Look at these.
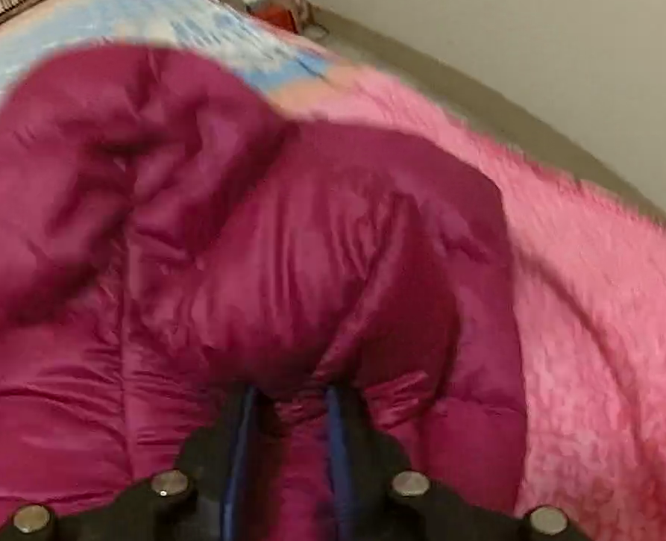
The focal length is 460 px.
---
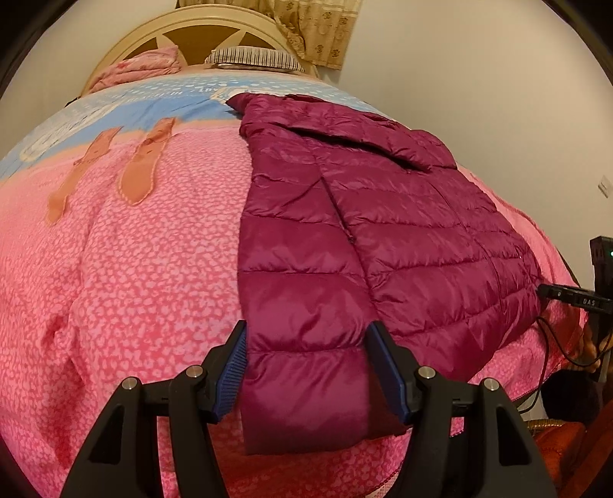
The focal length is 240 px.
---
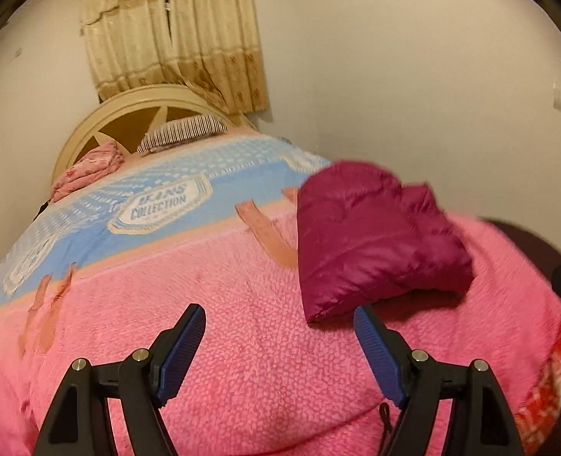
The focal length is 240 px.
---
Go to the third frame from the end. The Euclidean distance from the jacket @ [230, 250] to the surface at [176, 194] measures 2.3 cm.
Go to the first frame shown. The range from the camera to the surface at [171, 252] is 10.3 cm.
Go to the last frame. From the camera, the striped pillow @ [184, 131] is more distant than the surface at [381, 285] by 125.0 cm.
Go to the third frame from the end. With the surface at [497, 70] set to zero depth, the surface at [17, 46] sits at -47.7 cm.
